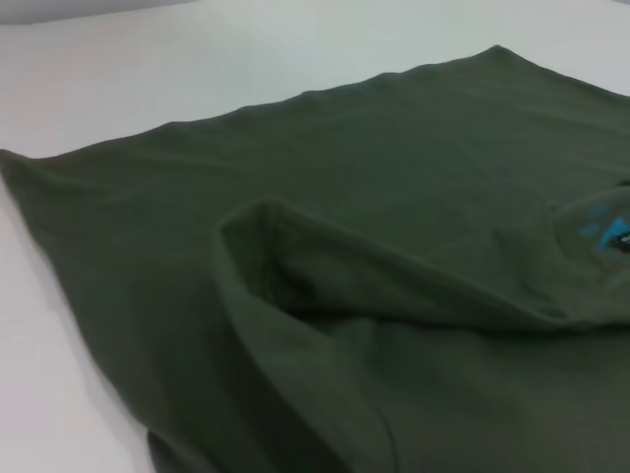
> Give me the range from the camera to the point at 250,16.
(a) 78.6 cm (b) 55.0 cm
a
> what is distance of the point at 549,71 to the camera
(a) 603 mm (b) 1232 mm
a
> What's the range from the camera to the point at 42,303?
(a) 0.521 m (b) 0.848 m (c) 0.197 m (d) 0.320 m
d
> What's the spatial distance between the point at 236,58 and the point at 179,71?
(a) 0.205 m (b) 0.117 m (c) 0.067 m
c
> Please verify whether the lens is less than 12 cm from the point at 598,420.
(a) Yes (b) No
b
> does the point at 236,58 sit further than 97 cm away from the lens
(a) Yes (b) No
b
